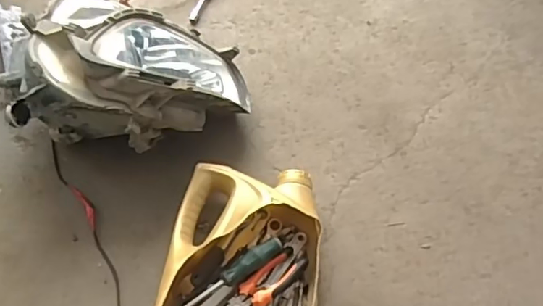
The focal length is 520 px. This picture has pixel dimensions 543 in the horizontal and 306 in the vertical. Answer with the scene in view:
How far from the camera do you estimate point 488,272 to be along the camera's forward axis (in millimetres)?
798

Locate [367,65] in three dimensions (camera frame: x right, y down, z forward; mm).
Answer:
(173, -162, 995)

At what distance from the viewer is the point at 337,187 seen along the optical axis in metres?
0.853

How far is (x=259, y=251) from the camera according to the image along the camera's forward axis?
72.5cm

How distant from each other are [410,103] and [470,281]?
0.324 m

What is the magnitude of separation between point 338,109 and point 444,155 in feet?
0.630

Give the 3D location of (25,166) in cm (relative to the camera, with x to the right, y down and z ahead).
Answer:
(-41.6, 2.3, 84.1)

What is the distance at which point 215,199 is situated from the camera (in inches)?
31.07

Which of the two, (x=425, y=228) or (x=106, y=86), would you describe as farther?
(x=425, y=228)

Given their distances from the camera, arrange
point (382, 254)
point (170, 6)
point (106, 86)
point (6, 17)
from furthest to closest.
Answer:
point (170, 6)
point (6, 17)
point (382, 254)
point (106, 86)

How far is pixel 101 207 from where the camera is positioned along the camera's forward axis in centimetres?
80.2

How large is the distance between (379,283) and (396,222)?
104 millimetres

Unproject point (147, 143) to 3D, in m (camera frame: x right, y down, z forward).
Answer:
(-0.198, -0.015, 0.805)

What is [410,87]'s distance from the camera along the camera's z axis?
3.178 ft

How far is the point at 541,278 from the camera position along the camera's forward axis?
80.1cm

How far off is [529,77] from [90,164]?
80.2cm

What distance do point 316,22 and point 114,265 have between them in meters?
0.598

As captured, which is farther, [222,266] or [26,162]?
[26,162]

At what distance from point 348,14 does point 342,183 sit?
38.0cm

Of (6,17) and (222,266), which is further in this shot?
(6,17)

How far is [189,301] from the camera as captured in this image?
0.713 meters

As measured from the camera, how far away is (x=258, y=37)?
1.018m

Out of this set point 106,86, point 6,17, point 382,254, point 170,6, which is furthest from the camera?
point 170,6
